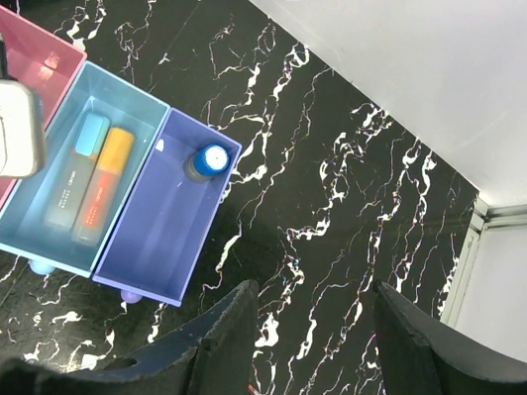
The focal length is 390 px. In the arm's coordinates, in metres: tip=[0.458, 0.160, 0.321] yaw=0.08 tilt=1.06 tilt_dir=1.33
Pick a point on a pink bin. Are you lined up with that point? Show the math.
Pink bin: at (47, 62)
Spot straight below the gripper: (190, 285)
Gap right in the image ~ -0.125 m
Gap up in the image ~ 0.207 m
Image right, in the arm's axes = (cos(yaw), sin(yaw)) = (cos(0.08), sin(0.08)) = (0.997, 0.080)
Image up, in the arm's axes = (-sin(yaw), cos(yaw)) = (-0.080, 0.997)
Move = gap right * image right + gap up * image up = -0.125 * (0.997, 0.080) + 0.207 * (-0.080, 0.997) = (-0.141, 0.196) m
Target = tip + move = (0.458, 0.160) + (-0.141, 0.196) = (0.317, 0.356) m
Distance to move = sqrt((-0.141)**2 + 0.196**2) = 0.241 m
Lined up (within 0.02 m)? 0.241 >= 0.02, so no
